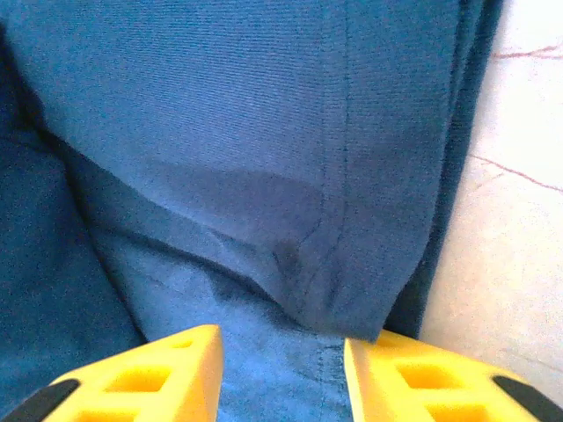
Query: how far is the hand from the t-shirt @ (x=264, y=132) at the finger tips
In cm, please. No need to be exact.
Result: 6 cm
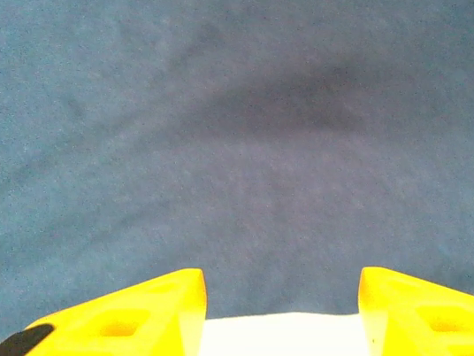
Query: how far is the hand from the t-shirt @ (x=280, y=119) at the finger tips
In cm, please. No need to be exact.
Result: 7 cm
